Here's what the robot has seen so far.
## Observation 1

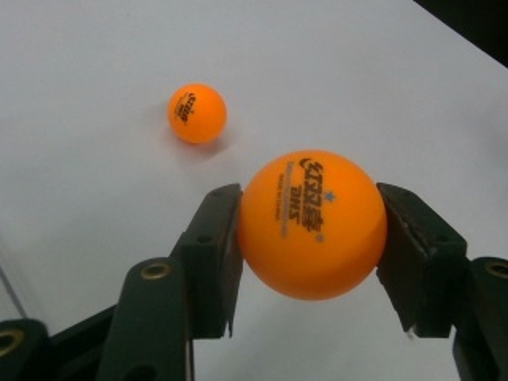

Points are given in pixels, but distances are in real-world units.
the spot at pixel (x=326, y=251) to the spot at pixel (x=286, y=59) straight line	11.9 inches
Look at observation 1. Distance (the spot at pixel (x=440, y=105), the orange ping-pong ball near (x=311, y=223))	14.2 inches
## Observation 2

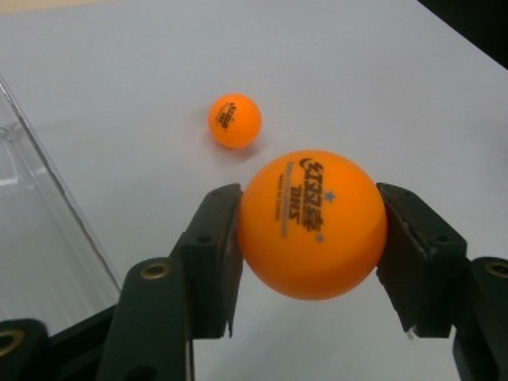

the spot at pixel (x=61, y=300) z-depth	7.4 inches
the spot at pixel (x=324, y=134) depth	12.1 inches
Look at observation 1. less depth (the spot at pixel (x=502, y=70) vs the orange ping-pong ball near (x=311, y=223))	the orange ping-pong ball near (x=311, y=223)
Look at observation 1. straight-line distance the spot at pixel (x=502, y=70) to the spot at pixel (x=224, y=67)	15.3 inches
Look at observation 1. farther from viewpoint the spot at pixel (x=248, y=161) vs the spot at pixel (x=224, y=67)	the spot at pixel (x=224, y=67)
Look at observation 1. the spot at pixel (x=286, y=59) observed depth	13.2 inches
